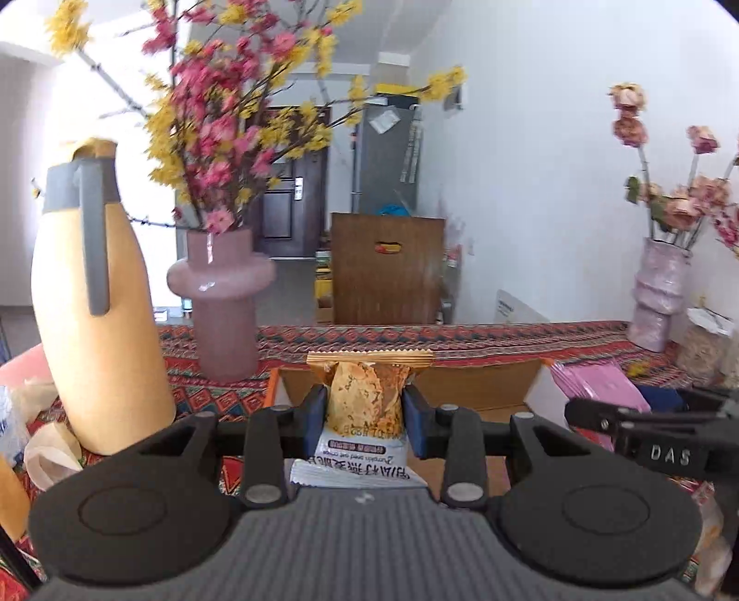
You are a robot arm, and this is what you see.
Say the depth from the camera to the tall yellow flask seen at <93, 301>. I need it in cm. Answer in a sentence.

I'd say 21.5cm.

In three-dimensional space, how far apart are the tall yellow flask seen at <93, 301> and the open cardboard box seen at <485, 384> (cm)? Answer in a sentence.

It comes to 41.3cm.

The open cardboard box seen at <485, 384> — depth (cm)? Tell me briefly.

38.7cm from the camera.

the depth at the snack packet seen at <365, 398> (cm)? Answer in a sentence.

The snack packet seen at <365, 398> sits about 12.9cm away.

